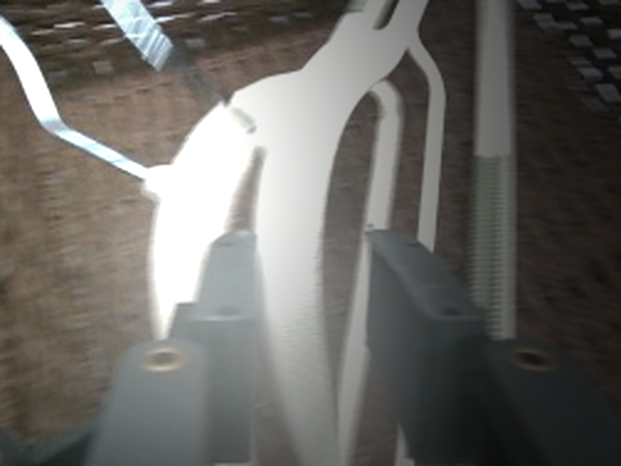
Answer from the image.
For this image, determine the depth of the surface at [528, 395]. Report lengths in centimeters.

about 6.5 cm

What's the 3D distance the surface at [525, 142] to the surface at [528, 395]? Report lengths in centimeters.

about 20.9 cm

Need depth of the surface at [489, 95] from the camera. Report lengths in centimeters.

about 25.6 cm

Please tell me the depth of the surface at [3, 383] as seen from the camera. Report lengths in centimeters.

about 13.7 cm

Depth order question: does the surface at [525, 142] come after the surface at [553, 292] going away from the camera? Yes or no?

yes

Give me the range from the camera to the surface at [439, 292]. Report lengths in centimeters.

about 8.6 cm

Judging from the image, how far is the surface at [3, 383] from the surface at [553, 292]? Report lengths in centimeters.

about 19.6 cm

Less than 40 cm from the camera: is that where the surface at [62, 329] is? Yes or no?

yes

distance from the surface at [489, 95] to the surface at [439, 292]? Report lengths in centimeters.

about 19.5 cm

